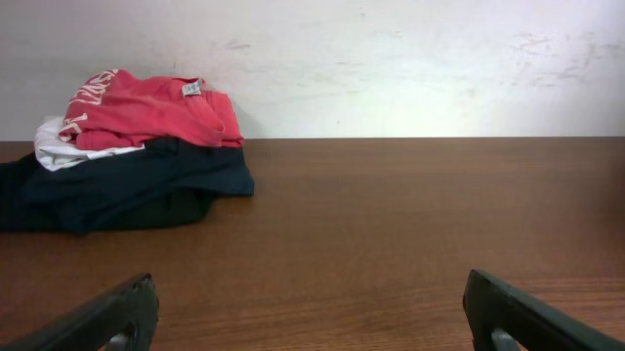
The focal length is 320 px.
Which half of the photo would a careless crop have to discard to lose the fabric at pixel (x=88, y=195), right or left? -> Left
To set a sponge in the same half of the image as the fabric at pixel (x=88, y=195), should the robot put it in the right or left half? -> Left
